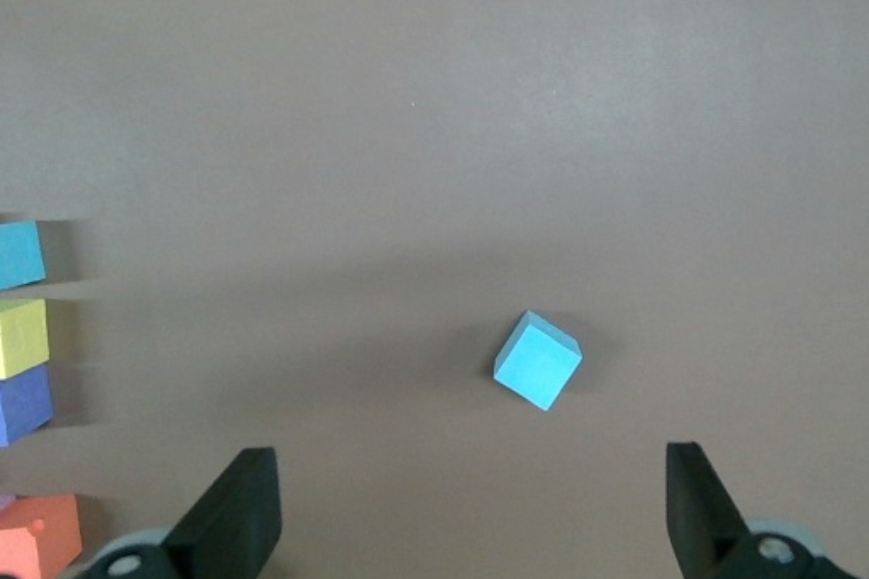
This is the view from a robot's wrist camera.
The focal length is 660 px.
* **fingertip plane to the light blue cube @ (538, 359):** 425 mm.
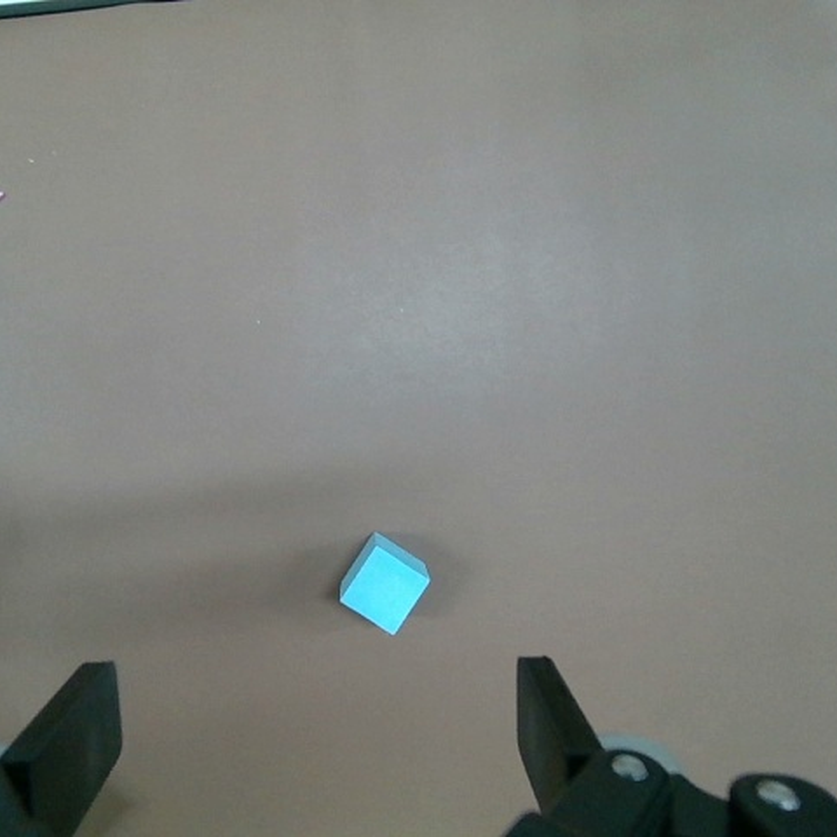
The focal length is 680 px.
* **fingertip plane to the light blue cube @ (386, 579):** 428 mm.
